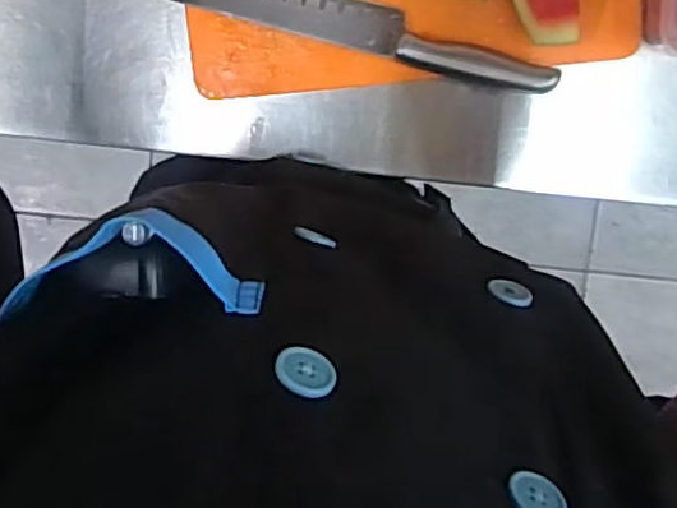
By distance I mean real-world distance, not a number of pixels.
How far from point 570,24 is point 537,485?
1.050ft

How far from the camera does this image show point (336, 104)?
0.51 m

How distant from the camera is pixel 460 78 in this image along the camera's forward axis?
0.50 metres

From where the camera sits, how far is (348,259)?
328mm

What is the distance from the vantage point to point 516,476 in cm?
25.4

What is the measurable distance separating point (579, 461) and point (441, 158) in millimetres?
284

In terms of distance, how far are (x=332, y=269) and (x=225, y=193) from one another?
6.7cm

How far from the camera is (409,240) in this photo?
367 mm

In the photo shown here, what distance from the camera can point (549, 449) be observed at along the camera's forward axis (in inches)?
10.75

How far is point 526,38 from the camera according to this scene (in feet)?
1.64

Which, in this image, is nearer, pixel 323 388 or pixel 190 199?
pixel 323 388

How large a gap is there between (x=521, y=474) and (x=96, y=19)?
0.39 meters

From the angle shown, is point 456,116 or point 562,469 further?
point 456,116

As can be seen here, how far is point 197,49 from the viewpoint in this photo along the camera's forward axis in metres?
0.49

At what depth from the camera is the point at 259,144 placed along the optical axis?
512mm

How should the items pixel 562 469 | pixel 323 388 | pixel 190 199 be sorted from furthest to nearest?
pixel 190 199 > pixel 562 469 > pixel 323 388

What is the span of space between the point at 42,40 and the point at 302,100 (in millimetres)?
178

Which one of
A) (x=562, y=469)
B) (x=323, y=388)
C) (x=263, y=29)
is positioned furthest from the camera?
(x=263, y=29)

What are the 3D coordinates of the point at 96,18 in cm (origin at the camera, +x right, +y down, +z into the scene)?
(-16.1, -15.7, 49.3)

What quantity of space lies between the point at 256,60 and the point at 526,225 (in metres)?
0.97

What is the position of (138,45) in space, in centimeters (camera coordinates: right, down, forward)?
(-13.3, -13.9, 49.6)

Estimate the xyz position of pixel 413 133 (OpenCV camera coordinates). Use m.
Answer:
(0.050, -0.082, 0.521)

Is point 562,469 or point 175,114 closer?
point 562,469
